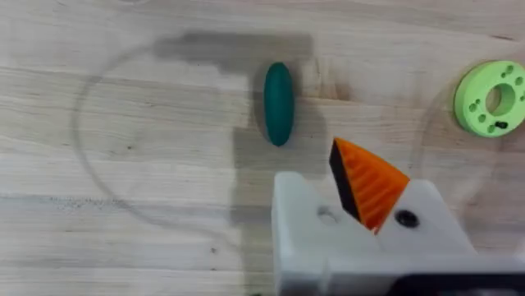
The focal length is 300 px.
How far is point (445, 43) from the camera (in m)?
0.363
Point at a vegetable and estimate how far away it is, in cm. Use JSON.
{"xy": [279, 104], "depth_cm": 31.6}
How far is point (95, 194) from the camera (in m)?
0.341
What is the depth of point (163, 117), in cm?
33.9
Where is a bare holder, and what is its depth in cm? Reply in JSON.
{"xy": [466, 100], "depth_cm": 35.8}
